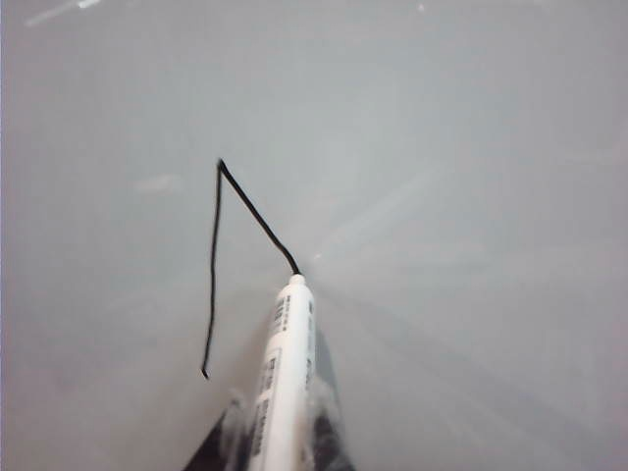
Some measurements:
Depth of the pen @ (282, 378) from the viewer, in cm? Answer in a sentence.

The z-distance from the camera to the pen @ (282, 378) is 11.0 centimetres.

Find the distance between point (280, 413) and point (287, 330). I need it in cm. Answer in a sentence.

The distance from point (280, 413) to point (287, 330) is 3.4 centimetres.

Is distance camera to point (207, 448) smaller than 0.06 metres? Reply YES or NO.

NO

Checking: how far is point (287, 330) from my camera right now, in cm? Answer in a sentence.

Relative to the camera, point (287, 330) sits at a depth of 13.1 centimetres.

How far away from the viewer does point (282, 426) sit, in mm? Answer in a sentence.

From the lens, point (282, 426) is about 95 millimetres away.

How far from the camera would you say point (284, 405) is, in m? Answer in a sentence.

Measured from the camera, point (284, 405) is 0.101 metres away.

